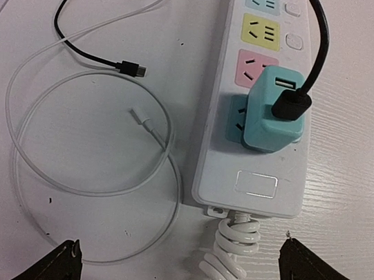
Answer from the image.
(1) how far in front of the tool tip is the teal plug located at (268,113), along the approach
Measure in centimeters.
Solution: Around 4.4cm forward.
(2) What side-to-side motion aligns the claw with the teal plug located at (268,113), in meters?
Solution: Approximately 0.044m to the right.
